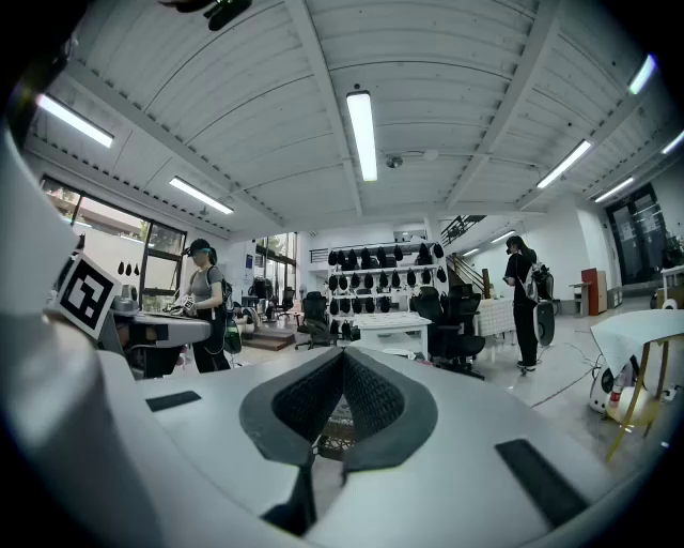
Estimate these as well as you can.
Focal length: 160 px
the spot at 270,232 depth beyond the spot at 259,199 (meters) = 1.07
the spot at 295,223 depth beyond the spot at 410,195 (meters) = 0.88
the spot at 416,279 depth beyond the spot at 314,149 (meters) = 0.75
depth of the spot at 244,141 (meters) = 1.51
Euclidean distance the spot at 416,279 to the spot at 295,223 (meters) = 2.96
Euclidean distance the spot at 410,195 to the spot at 244,141 (meters) = 2.91
estimated 3D distance, the spot at 259,199 to the spot at 314,149 (meters) = 1.65
